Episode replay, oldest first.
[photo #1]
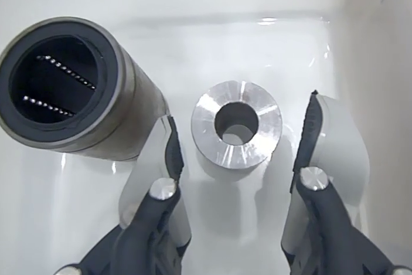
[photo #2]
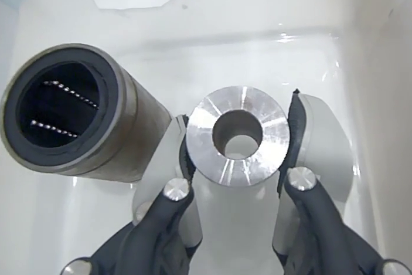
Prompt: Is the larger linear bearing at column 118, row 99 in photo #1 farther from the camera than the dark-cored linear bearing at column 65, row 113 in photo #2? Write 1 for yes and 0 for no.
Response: 0

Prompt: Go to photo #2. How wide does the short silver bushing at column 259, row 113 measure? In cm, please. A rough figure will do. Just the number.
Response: 4

